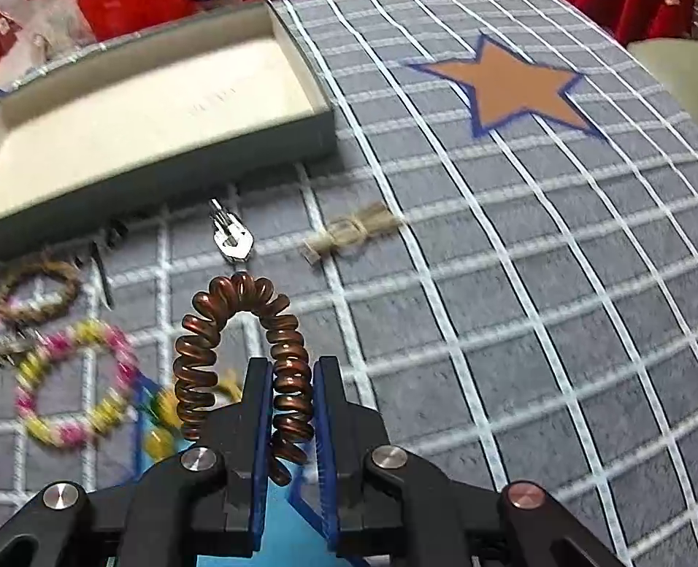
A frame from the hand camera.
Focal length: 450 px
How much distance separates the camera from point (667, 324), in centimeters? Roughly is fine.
It's 19cm away.
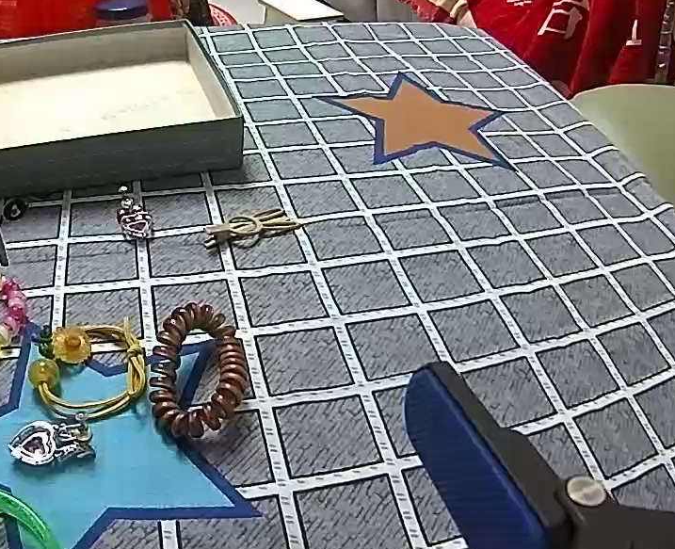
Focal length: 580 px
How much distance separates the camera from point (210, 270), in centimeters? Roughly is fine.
It's 29cm away.
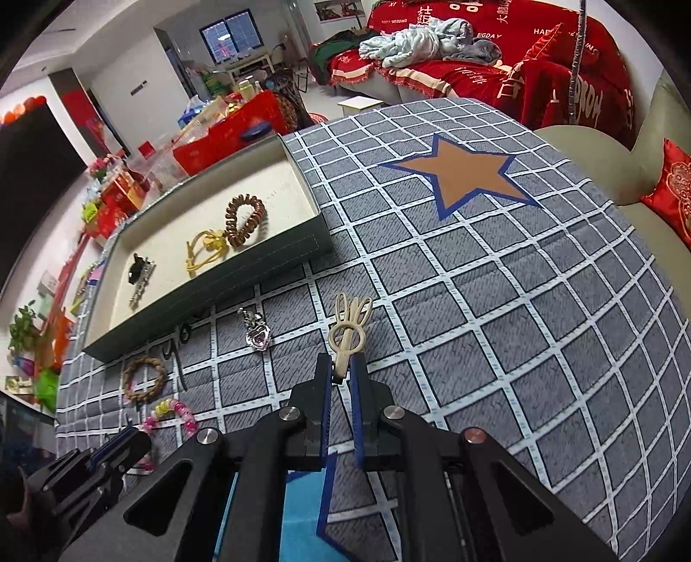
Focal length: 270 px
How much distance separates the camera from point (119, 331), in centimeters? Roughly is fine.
It's 18cm away.
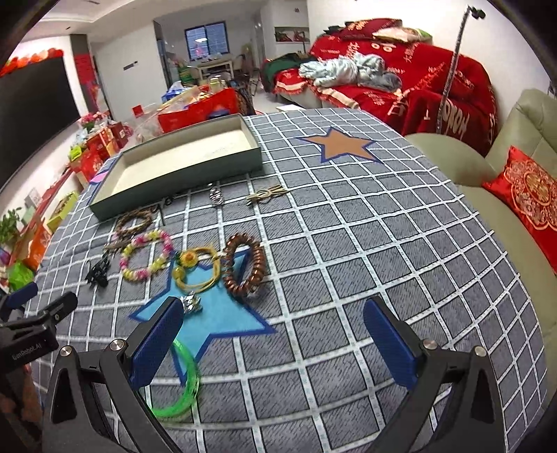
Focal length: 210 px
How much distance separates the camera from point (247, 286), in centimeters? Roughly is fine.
It's 17cm away.
